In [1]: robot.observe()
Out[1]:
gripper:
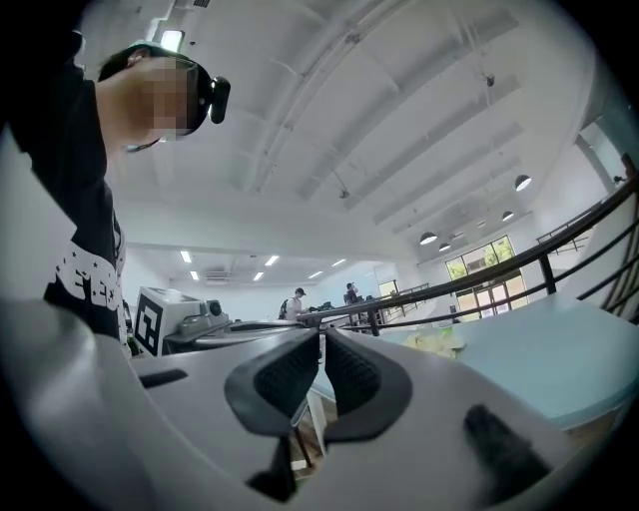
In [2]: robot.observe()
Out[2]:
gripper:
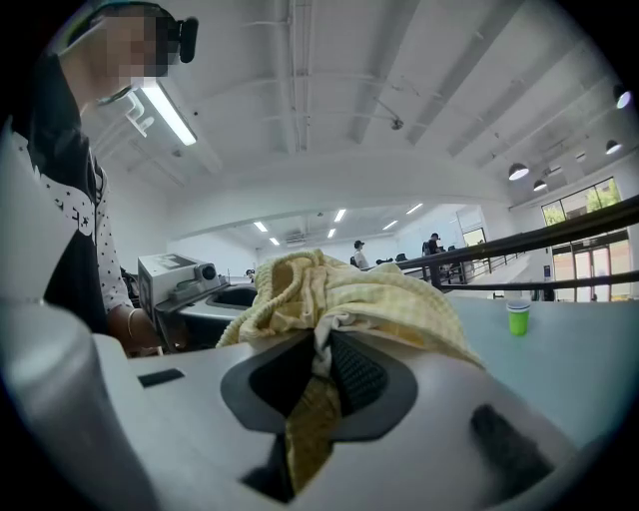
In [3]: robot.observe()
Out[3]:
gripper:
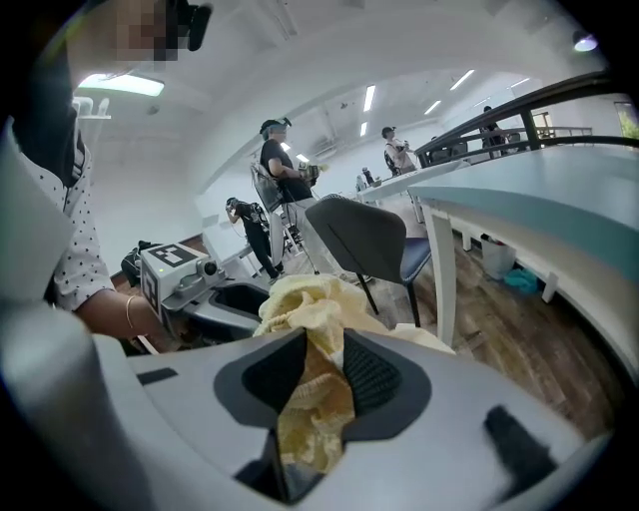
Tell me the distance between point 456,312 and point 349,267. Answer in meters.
0.7
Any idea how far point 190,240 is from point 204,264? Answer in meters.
3.1
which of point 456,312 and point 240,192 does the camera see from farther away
point 240,192
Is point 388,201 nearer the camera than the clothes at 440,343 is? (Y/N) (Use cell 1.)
N
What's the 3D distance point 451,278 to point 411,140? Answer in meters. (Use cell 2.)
3.8
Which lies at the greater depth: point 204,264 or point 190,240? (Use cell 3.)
point 190,240
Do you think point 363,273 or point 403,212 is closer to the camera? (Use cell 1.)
point 403,212
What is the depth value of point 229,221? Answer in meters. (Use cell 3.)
3.0
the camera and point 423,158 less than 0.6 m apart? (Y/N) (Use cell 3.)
N
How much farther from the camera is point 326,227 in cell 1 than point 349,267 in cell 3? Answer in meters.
3.0
